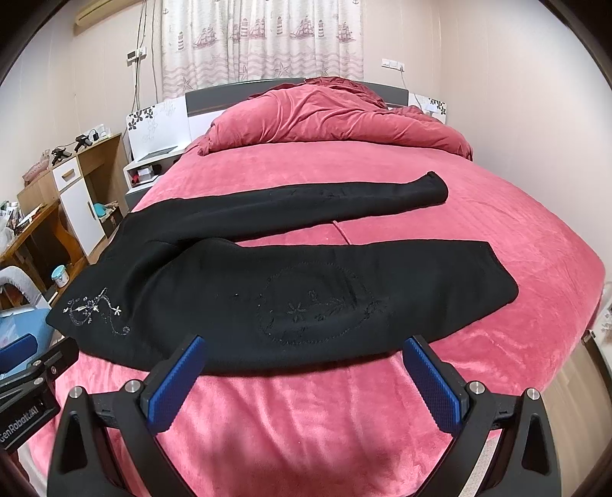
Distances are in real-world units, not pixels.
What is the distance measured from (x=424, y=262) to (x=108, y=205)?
223.3 centimetres

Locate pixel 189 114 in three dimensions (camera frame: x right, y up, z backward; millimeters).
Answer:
(-891, 1193, -1381)

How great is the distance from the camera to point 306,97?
1043 millimetres

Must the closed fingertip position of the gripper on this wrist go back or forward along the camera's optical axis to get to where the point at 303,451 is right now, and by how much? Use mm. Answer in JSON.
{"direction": "forward", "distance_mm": 42}

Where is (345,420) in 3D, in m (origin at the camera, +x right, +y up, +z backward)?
(0.041, -0.151, -0.194)

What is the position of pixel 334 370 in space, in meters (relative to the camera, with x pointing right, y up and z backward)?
(0.034, -0.112, -0.237)

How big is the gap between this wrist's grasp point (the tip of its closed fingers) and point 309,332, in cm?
13.2

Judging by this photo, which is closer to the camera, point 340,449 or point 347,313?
point 340,449

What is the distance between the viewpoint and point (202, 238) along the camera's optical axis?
0.363 m

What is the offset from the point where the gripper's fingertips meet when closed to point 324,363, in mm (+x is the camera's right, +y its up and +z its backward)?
(22, -69, -115)

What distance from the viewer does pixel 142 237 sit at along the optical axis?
384 mm

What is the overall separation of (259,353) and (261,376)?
0.088 ft

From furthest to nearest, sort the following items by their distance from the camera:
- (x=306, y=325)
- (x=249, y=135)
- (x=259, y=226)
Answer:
1. (x=249, y=135)
2. (x=259, y=226)
3. (x=306, y=325)

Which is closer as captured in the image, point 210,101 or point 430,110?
point 210,101

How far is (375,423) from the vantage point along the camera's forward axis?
18.8 cm

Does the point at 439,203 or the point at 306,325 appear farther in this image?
the point at 439,203

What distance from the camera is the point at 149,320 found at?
261 millimetres

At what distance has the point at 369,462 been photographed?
15.7 cm

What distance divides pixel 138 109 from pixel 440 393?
237.3cm

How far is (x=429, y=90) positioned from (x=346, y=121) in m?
1.692

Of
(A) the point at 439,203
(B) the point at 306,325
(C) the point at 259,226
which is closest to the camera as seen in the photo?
(B) the point at 306,325

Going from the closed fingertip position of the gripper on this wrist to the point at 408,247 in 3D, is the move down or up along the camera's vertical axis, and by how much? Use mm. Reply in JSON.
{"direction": "up", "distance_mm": 68}

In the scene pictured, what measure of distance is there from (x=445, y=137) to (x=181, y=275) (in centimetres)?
156.7

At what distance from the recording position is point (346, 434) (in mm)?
183

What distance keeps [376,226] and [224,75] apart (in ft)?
5.958

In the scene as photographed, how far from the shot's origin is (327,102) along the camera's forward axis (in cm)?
108.6

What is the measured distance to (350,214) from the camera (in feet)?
1.437
